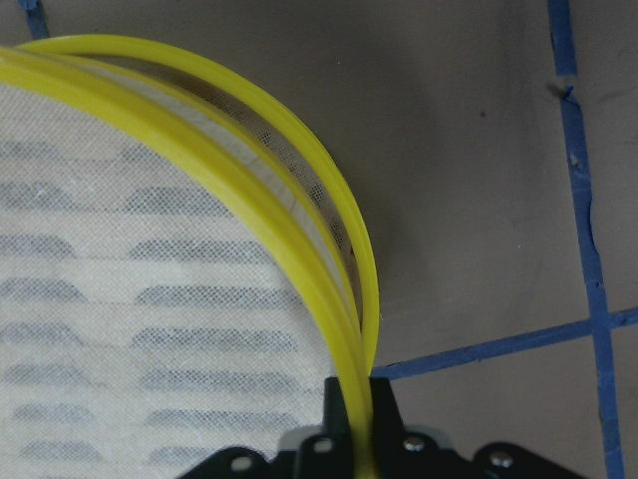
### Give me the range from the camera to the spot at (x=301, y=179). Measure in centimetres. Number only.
19.9

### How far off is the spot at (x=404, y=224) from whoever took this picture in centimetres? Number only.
24.2

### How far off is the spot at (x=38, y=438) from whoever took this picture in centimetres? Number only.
17.3

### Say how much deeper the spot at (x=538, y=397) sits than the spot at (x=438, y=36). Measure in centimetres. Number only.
4.5

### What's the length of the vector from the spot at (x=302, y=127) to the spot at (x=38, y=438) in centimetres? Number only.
16.1

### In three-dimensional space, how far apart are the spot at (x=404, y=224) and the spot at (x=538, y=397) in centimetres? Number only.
13.0

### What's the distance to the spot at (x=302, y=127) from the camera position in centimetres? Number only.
20.3

